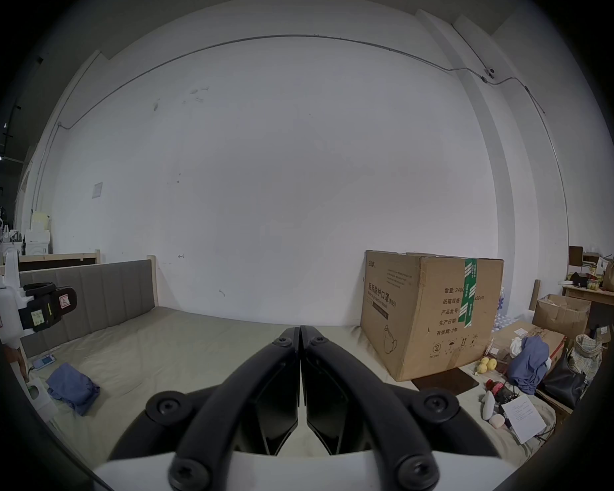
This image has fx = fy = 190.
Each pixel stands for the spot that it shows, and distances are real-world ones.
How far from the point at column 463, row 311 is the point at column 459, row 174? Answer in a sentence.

The vector from the point at column 459, row 174 to the point at column 463, row 311 has a length of 1249 millimetres.

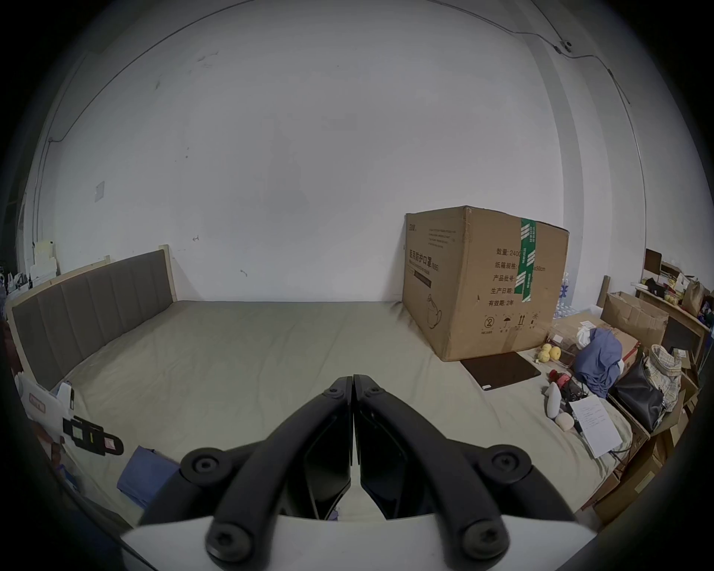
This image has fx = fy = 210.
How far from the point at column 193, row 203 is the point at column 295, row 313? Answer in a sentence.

The vector from the point at column 295, row 313 to the point at column 193, row 203 has a length of 938 millimetres.

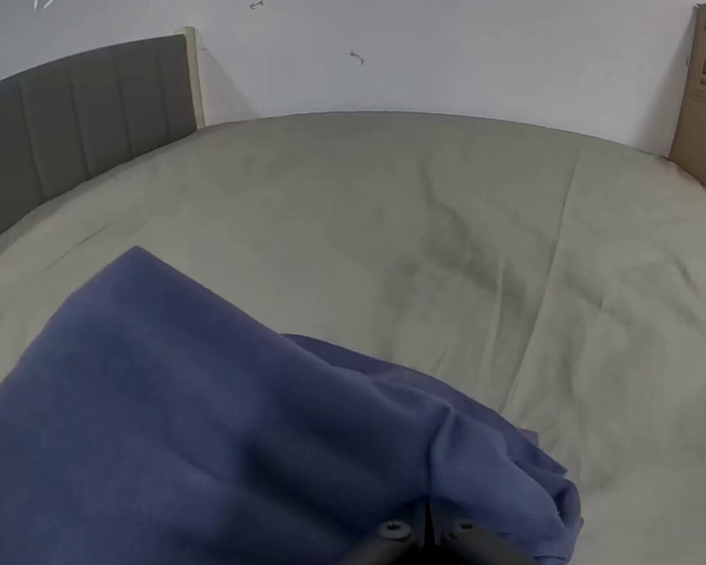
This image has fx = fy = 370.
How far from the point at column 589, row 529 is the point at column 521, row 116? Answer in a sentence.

The vector from the point at column 521, row 116 to the point at column 589, row 529 has a length of 1044 millimetres.

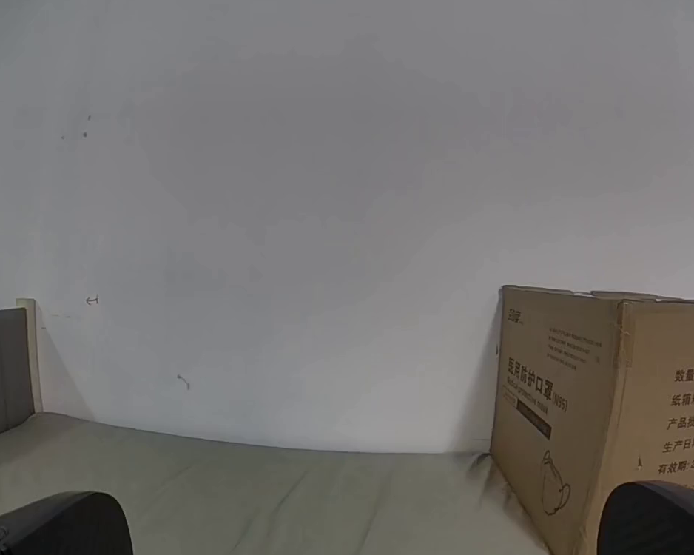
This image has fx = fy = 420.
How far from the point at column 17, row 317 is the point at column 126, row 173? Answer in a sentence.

The vector from the point at column 126, row 173 to the point at column 17, row 317 has a length of 599 millimetres.

